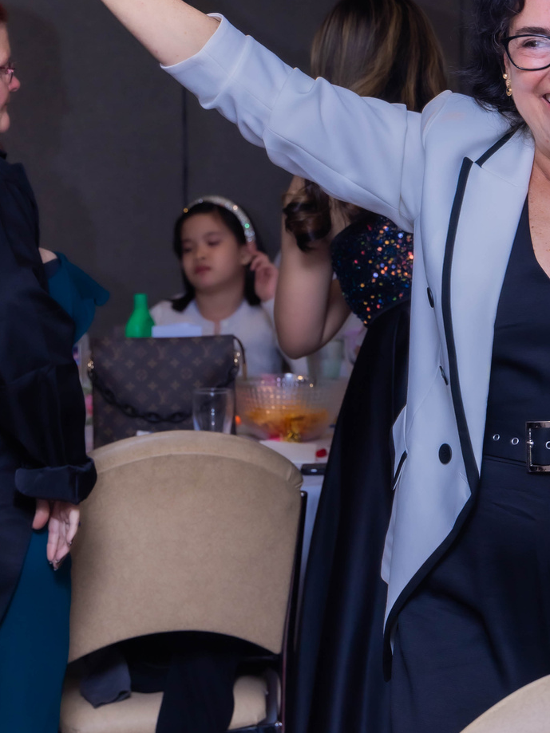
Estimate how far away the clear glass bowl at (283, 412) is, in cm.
444.5
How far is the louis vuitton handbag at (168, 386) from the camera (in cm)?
452.0
